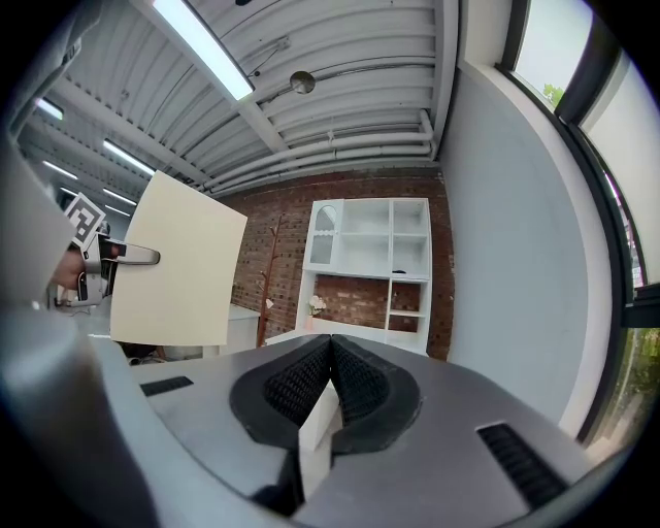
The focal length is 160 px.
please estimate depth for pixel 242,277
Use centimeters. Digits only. 192.6
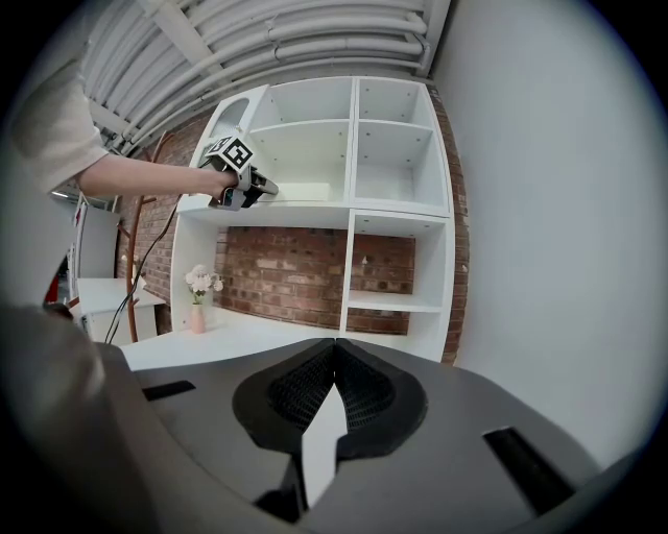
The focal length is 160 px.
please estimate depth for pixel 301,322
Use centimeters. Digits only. 72.6
